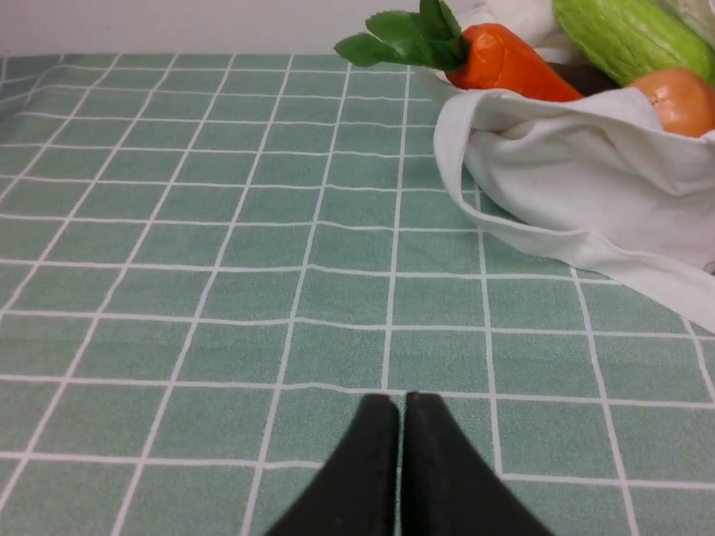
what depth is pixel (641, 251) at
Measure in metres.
~0.335 meters

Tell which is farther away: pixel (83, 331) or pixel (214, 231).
pixel (214, 231)

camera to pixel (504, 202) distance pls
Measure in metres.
~0.373 meters

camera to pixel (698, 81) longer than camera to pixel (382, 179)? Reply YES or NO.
NO

